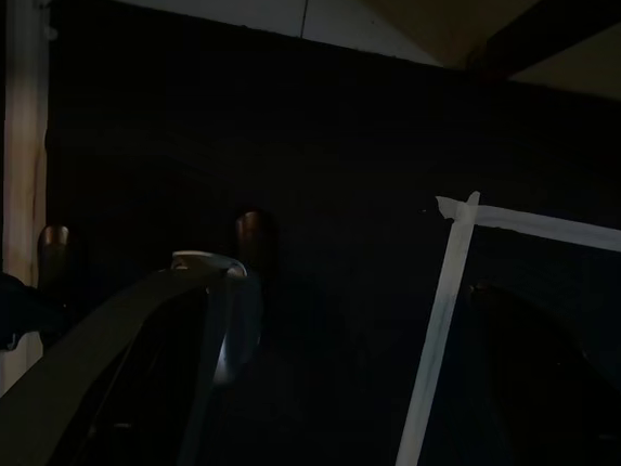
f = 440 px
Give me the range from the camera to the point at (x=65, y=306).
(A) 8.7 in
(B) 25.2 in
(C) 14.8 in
B
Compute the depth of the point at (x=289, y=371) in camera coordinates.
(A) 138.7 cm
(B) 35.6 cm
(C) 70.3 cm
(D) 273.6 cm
C
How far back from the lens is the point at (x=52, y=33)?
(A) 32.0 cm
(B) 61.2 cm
B
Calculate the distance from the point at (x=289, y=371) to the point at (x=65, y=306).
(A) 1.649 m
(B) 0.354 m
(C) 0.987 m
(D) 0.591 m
B
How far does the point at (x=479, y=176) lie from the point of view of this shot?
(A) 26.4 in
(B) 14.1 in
A
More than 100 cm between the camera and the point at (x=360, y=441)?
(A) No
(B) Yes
A
